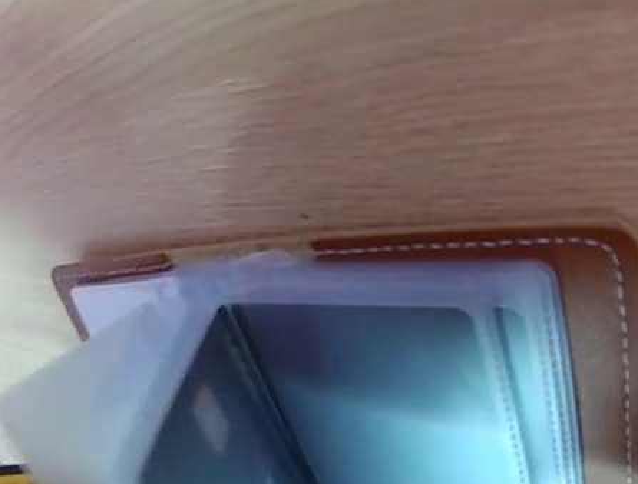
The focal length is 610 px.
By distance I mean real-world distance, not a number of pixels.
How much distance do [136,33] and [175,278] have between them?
0.05m

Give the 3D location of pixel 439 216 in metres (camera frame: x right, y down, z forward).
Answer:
(0.019, -0.004, 0.097)

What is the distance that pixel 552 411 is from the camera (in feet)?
0.31

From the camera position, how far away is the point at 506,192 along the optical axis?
8.8cm

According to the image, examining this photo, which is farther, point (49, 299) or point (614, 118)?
point (49, 299)

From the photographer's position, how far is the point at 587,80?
73mm

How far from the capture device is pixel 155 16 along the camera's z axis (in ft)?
0.36

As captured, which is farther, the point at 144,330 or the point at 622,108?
the point at 144,330

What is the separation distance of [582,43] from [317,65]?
0.04 m

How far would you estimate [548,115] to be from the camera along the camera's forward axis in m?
0.08

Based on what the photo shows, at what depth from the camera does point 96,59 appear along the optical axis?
127mm

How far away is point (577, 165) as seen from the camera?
80 mm

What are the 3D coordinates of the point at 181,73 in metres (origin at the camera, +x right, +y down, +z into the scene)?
(-0.028, -0.034, 0.114)

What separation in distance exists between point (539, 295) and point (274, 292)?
0.166 ft

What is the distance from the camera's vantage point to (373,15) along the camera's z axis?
87 mm

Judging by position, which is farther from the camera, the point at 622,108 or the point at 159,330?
the point at 159,330

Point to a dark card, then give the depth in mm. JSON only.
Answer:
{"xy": [230, 473], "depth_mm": 117}
